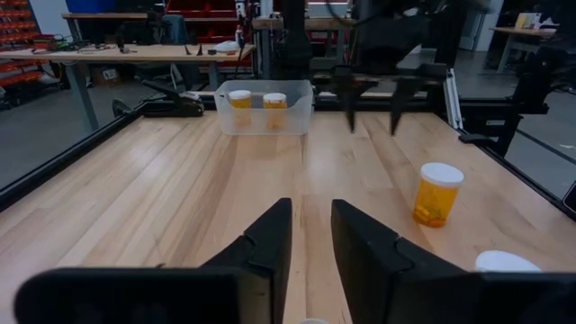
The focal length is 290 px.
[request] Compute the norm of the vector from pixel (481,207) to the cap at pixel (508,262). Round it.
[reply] 0.2 meters.
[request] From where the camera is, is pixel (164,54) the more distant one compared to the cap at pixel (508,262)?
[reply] Yes.
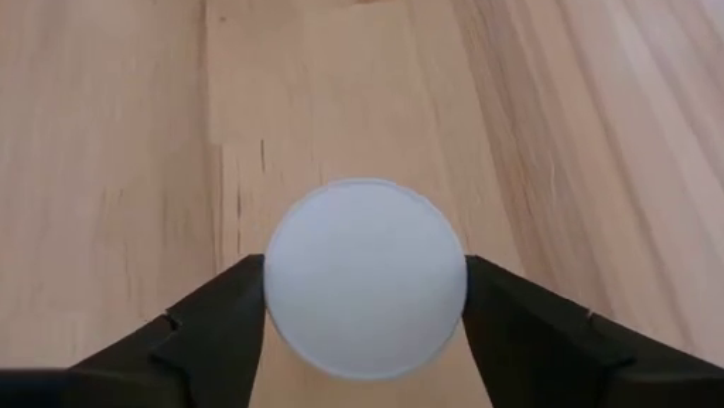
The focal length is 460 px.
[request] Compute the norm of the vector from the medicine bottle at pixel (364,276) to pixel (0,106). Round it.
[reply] 0.2 meters.
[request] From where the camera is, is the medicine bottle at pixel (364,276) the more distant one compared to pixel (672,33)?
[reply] No.
